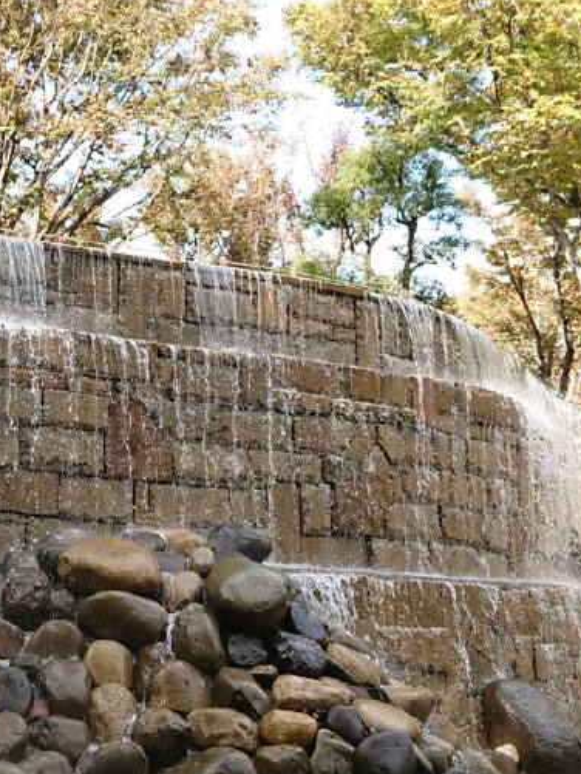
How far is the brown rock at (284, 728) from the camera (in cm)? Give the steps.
Opposite edges: (259, 725), (318, 730)
True span ≈ 32.9 cm
Apparent span = √((318 - 259)² + (730 - 725)²) = 59 px
Focal length ≈ 1200 px
Depth = focal length · true span / apparent span = 1200 · 32.9 / 59 = 669.2 cm
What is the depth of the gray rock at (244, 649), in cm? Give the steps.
Opposite edges: (226, 651), (267, 651)
True span ≈ 25.2 cm
Apparent span = 267 - 226 = 41 px
Depth = focal length · true span / apparent span = 1200 · 25.2 / 41 = 737.6 cm
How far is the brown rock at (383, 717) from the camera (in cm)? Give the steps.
Opposite edges: (358, 712), (421, 725)
True span ≈ 37.8 cm
Apparent span = √((421 - 358)² + (725 - 712)²) = 64 px
Depth = focal length · true span / apparent span = 1200 · 37.8 / 64 = 708.8 cm
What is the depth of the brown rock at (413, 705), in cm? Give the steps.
Opposite edges: (384, 686), (430, 716)
True span ≈ 36.1 cm
Apparent span = √((430 - 384)² + (716 - 686)²) = 55 px
Depth = focal length · true span / apparent span = 1200 · 36.1 / 55 = 787.6 cm
